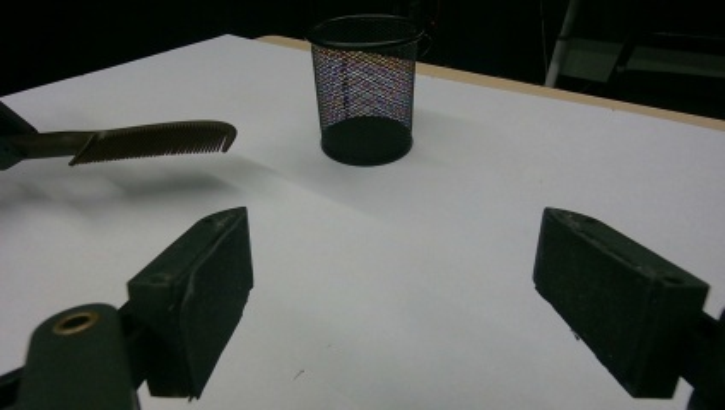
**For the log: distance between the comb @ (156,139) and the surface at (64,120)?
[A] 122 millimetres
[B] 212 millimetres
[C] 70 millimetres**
[B]

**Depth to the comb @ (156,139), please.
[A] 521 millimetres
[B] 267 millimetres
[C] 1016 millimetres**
[B]

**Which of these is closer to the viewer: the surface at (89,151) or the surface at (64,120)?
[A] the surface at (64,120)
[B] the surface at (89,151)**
[B]

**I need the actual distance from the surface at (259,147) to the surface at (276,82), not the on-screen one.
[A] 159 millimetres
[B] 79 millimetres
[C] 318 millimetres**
[A]

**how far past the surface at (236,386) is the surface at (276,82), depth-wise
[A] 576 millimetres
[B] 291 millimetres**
[B]

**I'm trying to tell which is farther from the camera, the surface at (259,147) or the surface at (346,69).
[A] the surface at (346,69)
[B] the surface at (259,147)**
[B]

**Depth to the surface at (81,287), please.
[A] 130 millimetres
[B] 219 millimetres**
[B]

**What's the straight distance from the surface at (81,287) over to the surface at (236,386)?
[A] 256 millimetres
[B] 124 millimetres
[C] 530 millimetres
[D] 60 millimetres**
[B]

